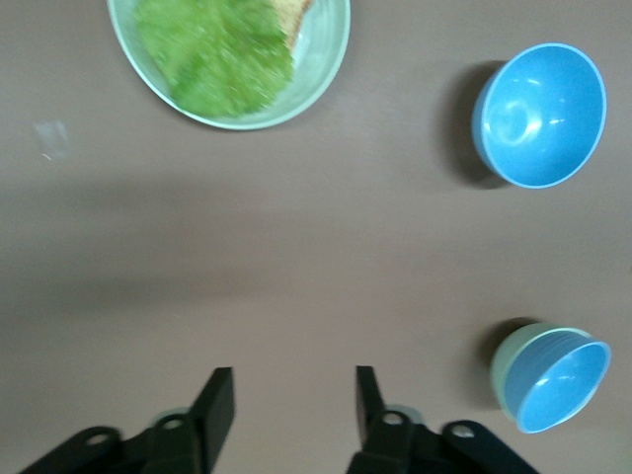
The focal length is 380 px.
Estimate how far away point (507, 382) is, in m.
0.440
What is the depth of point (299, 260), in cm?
41.5
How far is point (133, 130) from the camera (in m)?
0.354
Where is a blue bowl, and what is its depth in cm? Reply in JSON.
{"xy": [538, 120], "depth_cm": 41.8}
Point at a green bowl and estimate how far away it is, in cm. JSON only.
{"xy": [323, 37], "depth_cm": 35.8}
